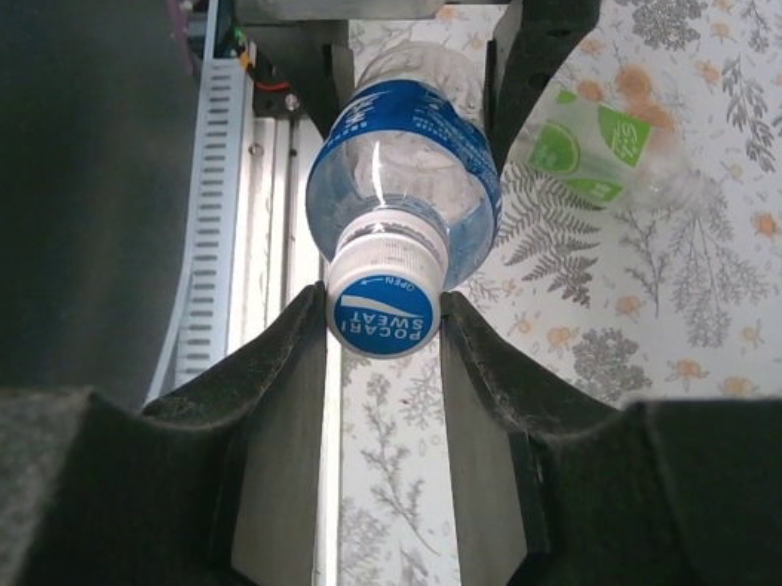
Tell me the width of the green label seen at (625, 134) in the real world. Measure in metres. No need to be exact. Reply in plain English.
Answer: A gripper closing on the green label seen at (625, 134) needs an opening of about 0.03 metres.
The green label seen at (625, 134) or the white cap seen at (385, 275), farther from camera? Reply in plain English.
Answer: Seen from the camera, of the green label seen at (625, 134) and the white cap seen at (385, 275) the further one is the green label.
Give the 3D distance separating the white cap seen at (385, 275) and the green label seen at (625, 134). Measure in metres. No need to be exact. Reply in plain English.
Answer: The green label seen at (625, 134) lies at a distance from the white cap seen at (385, 275) of about 0.34 metres.
